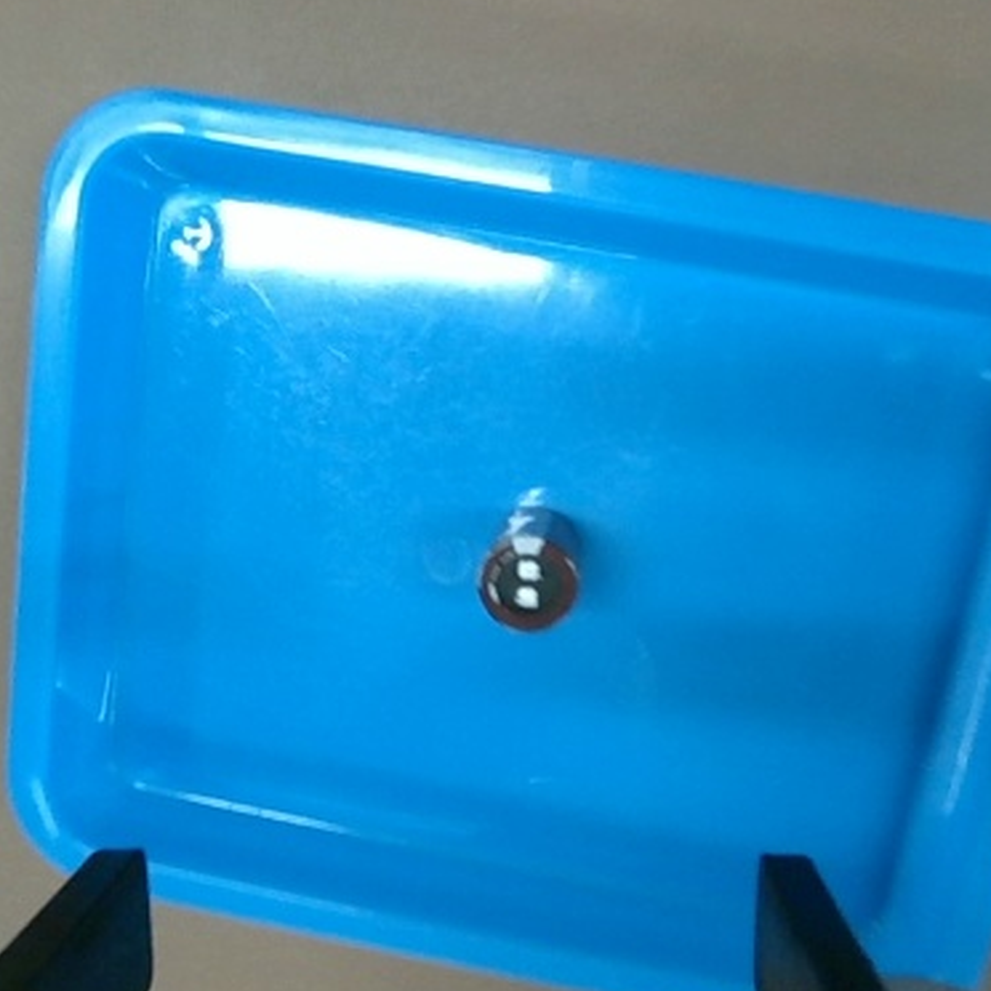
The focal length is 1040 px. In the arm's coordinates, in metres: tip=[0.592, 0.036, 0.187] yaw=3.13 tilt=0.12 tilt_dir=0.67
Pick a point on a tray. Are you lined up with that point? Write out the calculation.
Tray: pixel (326, 456)
Spot straight below the gripper: (541, 613)
Gap right in the image: about -0.071 m
Gap up in the image: about 0.054 m
Image right, in the arm's axes = (cos(yaw), sin(yaw)) = (cos(3.13), sin(3.13)) = (-1.000, 0.012)
Image up, in the arm's axes = (-sin(yaw), cos(yaw)) = (-0.012, -1.000)
Move = gap right * image right + gap up * image up = -0.071 * (-1.000, 0.012) + 0.054 * (-0.012, -1.000) = (0.070, -0.055) m
Target = tip + move = (0.592, 0.036) + (0.070, -0.055) = (0.662, -0.019) m
Distance to move = sqrt(0.070^2 + (-0.055)^2) = 0.089 m
Lined up (within 0.02 m)? 0.089 >= 0.02, so no
